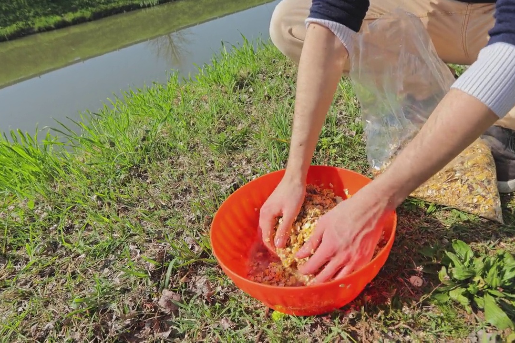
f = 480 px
What's the z-distance of the clear plastic bag @ (407,105) from the camera? Measure in inches.
Answer: around 40.7in
Of the grey sneaker and point (141,167), which lies nearer to the camera?
Answer: the grey sneaker
Estimate how far the white ribbed cuff @ (499,77) lies from the grey sneaker @ (505,159) in the physical scene. Measure in inches.
Answer: around 14.1in
Does the gap between the lens and the white ribbed cuff @ (499,77) exceed 30in? (Y/N)
Answer: N
